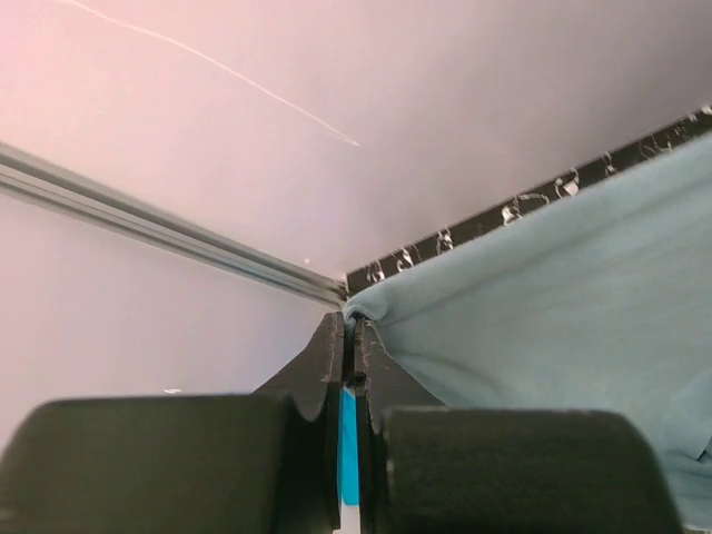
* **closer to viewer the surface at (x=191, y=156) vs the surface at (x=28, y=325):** the surface at (x=28, y=325)
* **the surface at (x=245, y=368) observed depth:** 52.6 cm
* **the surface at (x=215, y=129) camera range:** 38.5 cm
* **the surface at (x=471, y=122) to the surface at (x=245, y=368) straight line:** 37.7 cm
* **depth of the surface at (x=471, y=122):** 43.0 cm
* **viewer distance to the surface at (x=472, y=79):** 38.1 cm
